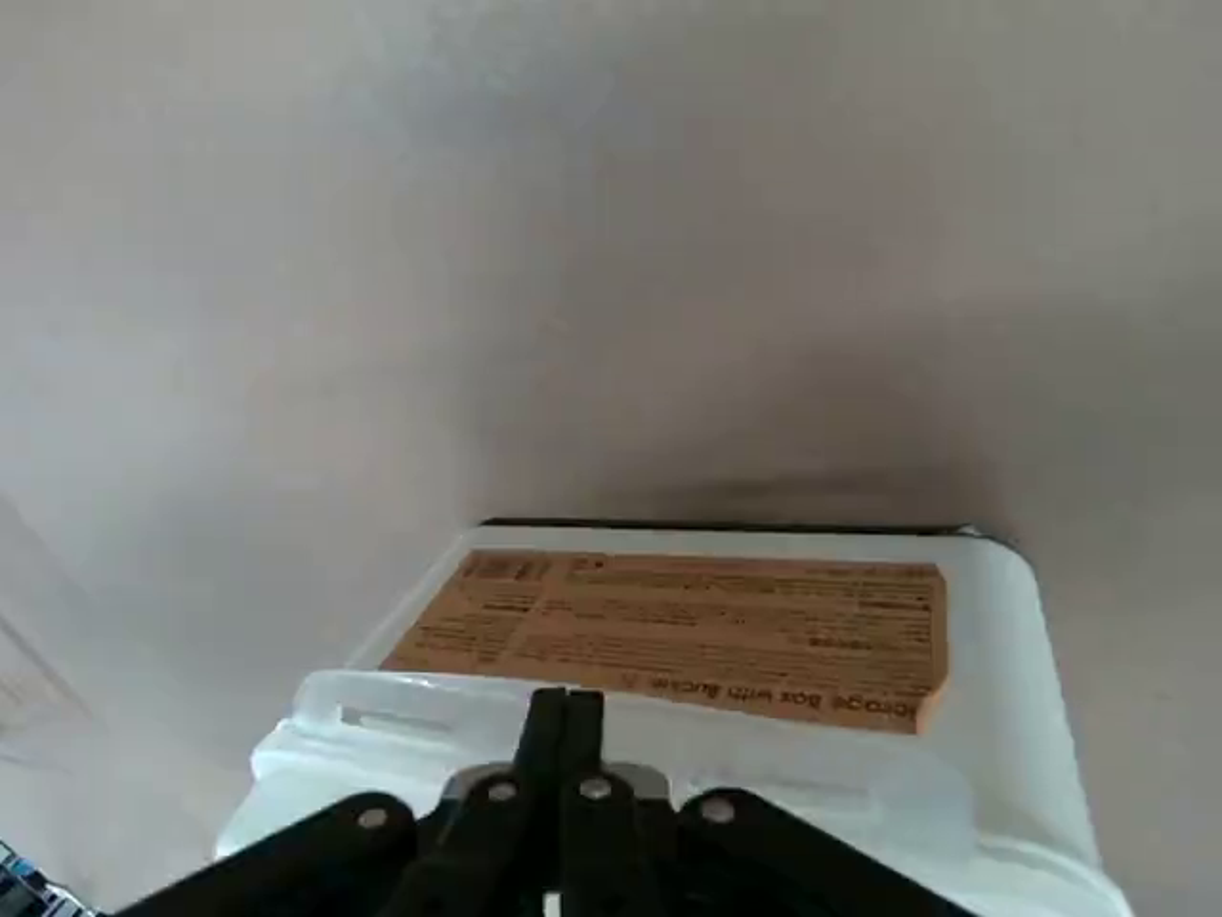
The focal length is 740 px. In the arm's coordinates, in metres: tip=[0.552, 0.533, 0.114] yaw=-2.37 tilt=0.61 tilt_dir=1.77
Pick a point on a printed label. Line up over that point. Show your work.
Printed label: pixel (705, 631)
Going straight down, the gripper lands at: (702, 453)
Gap right in the image: about 0.017 m
Gap up in the image: about -0.017 m
Image right, in the arm's axes = (cos(yaw), sin(yaw)) = (cos(-2.37), sin(-2.37)) = (-0.717, -0.697)
Image up, in the arm's axes = (-sin(yaw), cos(yaw)) = (0.697, -0.717)
Move = gap right * image right + gap up * image up = 0.017 * (-0.717, -0.697) + (-0.017) * (0.697, -0.717) = (-0.024, 0.000) m
New position = tip + move = (0.552, 0.533) + (-0.024, 0.000) = (0.528, 0.533) m
Length of the move = sqrt((-0.024)^2 + 0.000^2) = 0.024 m
Lined up before the move (within 0.02 m)? 0.024 >= 0.02, so no
